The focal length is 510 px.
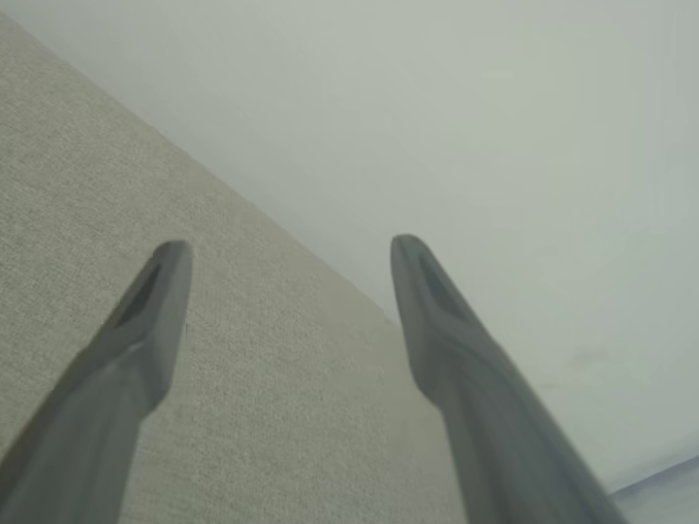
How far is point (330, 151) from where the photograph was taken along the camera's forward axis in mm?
618

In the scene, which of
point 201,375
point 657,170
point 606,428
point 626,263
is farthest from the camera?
point 606,428

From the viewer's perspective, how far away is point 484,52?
22.39 inches

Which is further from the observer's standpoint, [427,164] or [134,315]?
[427,164]

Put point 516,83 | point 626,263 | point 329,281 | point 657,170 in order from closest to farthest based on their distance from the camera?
point 329,281, point 516,83, point 657,170, point 626,263

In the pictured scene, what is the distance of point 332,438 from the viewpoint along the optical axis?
1.080 ft

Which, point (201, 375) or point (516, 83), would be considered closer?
point (201, 375)

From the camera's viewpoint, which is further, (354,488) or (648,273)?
(648,273)

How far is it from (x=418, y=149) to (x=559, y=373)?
54.9 cm

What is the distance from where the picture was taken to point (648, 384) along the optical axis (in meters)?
1.010

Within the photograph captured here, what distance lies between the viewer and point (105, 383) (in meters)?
0.072

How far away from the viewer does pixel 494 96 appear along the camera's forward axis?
0.604m

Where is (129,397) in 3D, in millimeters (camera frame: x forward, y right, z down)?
(76, -33, 21)

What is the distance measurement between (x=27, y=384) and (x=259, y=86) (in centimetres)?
43.9

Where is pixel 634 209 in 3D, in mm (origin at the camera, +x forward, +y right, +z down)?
(742, 405, -75)

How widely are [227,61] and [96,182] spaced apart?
29.6 cm

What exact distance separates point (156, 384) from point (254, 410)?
214mm

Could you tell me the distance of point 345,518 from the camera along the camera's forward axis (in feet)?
0.972

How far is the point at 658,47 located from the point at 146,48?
589 millimetres

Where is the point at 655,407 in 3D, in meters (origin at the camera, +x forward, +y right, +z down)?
(1.068, 0.608, 0.290)

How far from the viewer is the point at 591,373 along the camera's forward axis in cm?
96.8

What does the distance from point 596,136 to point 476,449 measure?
68.5 centimetres

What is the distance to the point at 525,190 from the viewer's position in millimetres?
695
